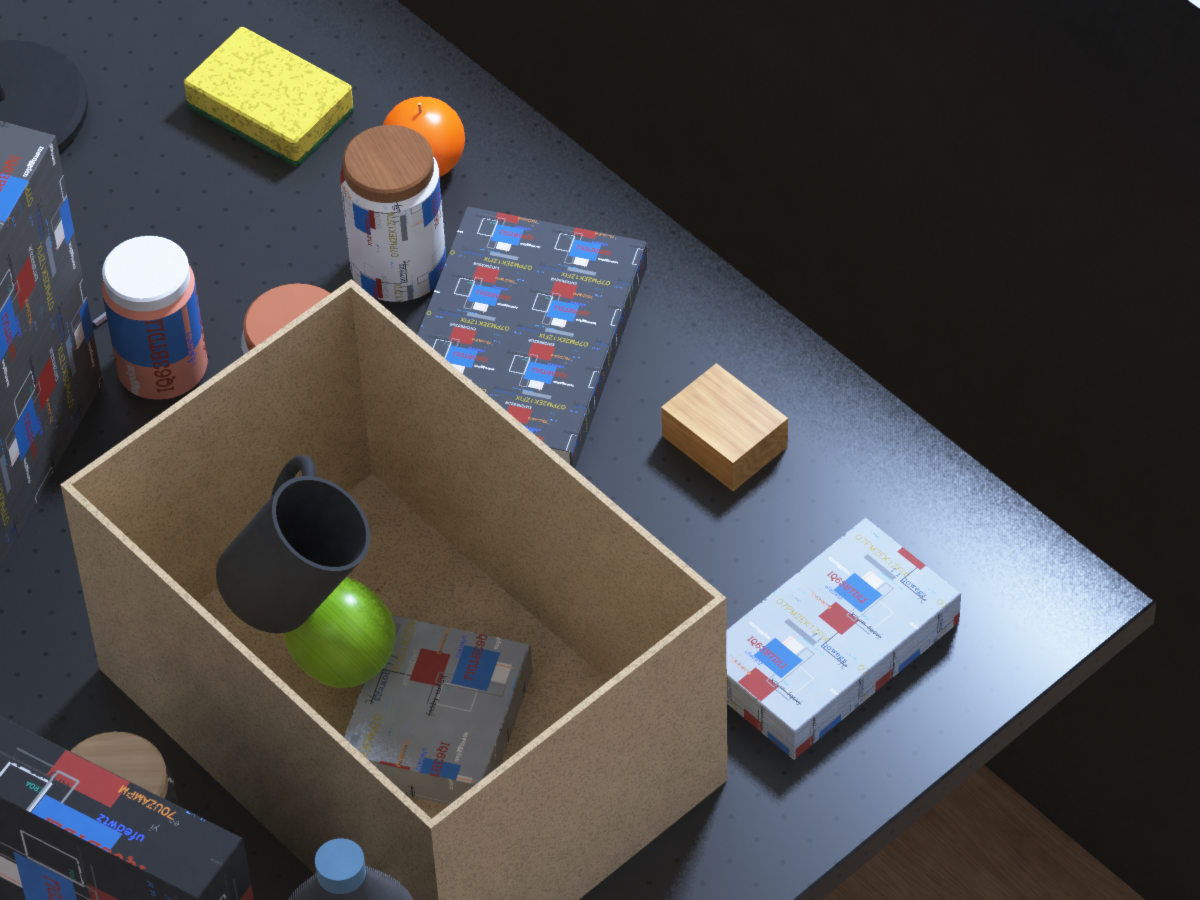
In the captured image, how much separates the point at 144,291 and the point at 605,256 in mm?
362

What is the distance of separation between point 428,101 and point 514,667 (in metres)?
0.525

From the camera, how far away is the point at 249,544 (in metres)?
2.909

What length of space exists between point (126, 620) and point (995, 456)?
2.987ft

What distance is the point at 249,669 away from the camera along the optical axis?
2.824 m

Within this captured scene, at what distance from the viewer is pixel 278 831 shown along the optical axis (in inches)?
117.22

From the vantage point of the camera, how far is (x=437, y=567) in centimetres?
312.3

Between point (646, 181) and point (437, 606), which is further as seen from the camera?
point (646, 181)

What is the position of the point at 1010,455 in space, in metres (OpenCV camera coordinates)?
(0.341, 0.005, 3.565)

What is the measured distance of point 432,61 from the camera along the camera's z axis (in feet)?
11.254

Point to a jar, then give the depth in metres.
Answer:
(153, 318), 3.146 metres

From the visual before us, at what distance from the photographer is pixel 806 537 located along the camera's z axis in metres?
3.134

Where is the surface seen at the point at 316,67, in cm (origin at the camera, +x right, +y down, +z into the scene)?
(-22.4, -30.2, 338.8)

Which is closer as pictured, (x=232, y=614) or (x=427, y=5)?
(x=232, y=614)

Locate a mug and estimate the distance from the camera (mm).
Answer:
[293,551], 2878 mm

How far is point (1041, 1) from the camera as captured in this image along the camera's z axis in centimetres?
313.7

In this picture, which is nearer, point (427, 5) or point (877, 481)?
point (877, 481)

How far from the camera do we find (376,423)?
311.3 cm

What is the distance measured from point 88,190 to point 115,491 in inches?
18.68
